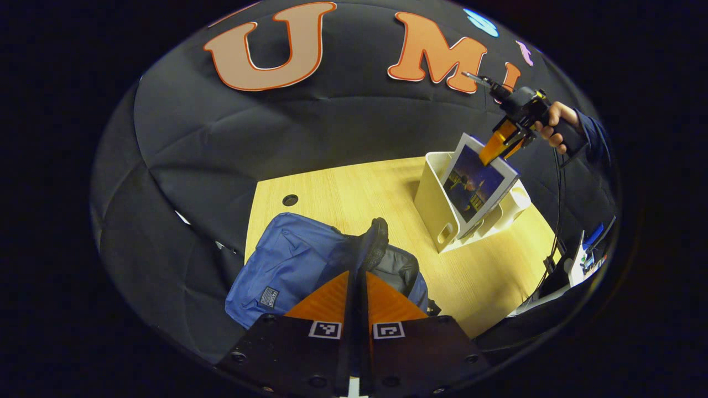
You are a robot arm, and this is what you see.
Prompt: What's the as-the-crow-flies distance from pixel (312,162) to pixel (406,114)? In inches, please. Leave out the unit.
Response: 15.5

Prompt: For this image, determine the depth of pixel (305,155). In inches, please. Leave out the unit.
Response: 23.5

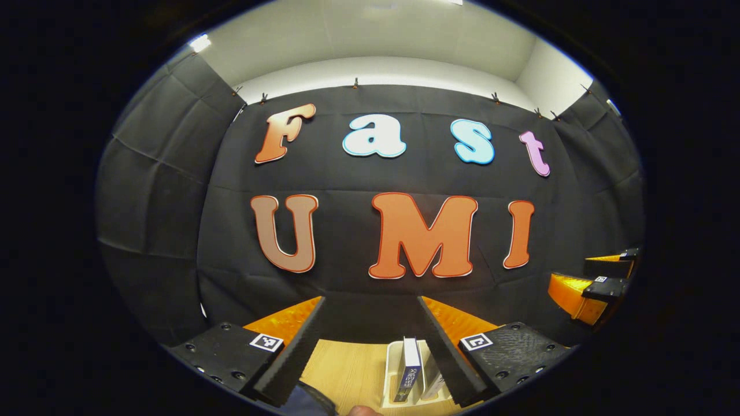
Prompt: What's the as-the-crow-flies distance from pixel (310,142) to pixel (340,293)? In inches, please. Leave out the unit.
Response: 26.1

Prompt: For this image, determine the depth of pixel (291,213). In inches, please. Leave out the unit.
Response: 24.9

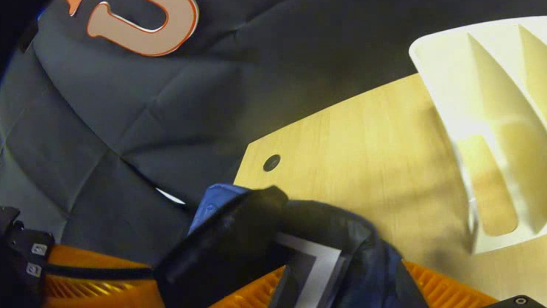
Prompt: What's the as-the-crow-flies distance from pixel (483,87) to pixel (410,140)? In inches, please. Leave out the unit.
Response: 7.0

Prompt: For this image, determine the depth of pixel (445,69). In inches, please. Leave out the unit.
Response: 8.8

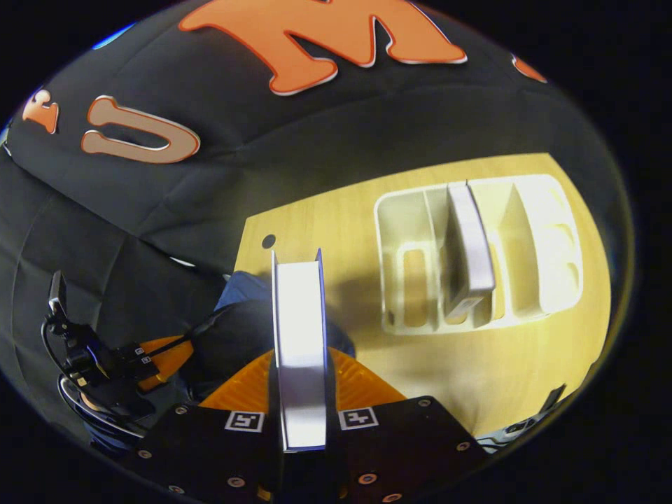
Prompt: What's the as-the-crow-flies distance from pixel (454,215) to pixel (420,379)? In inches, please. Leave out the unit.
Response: 15.3

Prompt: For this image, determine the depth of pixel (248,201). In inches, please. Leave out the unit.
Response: 26.3

